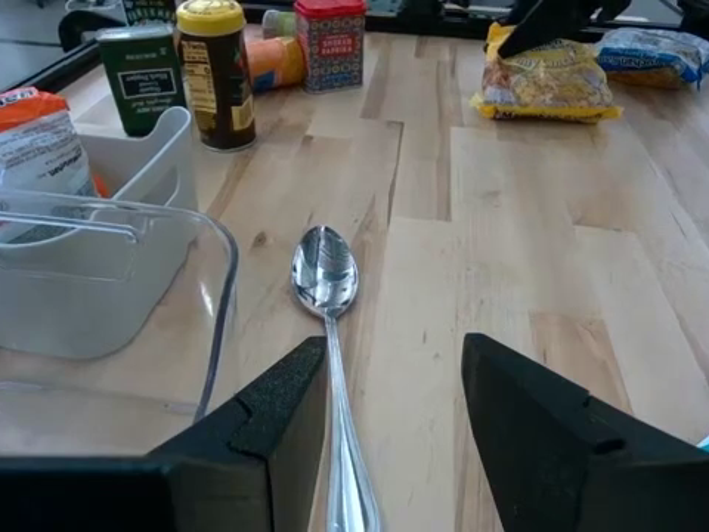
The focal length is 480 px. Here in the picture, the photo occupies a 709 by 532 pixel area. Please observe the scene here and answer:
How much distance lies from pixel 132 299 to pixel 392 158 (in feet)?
0.798

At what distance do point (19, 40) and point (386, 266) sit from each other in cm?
363.4

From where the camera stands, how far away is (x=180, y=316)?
26.8 cm

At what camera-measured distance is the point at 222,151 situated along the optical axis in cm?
40.7

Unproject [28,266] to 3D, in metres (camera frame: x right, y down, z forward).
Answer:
(-0.140, 0.000, 0.204)

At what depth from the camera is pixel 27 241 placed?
0.678 feet

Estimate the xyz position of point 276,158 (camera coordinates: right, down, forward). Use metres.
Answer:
(-0.065, -0.089, 0.401)

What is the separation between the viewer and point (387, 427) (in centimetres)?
22.0

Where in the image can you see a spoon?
(327, 281)

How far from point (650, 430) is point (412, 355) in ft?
0.623

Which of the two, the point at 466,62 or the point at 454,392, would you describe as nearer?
the point at 454,392

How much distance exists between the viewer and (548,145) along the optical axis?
43.1 cm

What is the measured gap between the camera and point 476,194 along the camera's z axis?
0.368 metres

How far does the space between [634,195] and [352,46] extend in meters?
0.301

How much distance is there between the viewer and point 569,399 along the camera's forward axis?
7.3cm

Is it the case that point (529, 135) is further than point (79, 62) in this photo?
No

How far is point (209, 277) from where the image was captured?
0.960 feet

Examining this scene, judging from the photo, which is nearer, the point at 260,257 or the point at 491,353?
the point at 491,353
